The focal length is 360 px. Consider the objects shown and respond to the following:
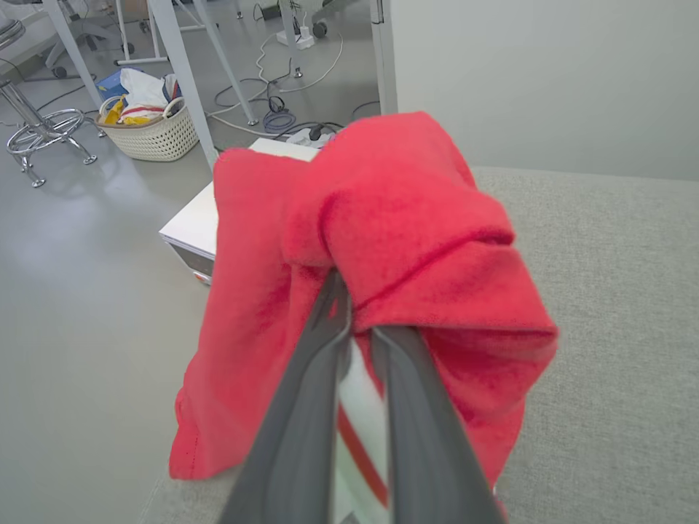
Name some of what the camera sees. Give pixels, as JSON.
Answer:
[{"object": "bunched red soft T-shirt", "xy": [389, 241]}]

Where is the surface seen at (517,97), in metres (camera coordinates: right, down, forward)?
(0.241, -0.237, 0.500)

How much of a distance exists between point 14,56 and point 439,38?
266.9cm

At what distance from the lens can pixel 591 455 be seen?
0.631ft

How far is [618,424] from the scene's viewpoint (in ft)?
0.651

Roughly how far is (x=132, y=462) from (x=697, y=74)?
3.278 ft

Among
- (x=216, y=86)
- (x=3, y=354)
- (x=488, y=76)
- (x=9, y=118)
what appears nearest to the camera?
(x=488, y=76)

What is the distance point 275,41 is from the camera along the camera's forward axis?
1.718 metres

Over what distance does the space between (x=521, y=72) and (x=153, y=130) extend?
3.291 feet

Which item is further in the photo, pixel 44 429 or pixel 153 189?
pixel 153 189

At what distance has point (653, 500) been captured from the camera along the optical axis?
176 mm

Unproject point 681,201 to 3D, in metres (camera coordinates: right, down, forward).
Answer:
(0.282, -0.051, 0.293)

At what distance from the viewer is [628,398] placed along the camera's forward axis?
0.205 metres

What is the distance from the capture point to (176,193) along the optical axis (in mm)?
1060

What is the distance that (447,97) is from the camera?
0.540 m

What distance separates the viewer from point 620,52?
1.355ft

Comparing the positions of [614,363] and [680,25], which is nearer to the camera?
[614,363]

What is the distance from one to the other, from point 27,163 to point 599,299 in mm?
1640
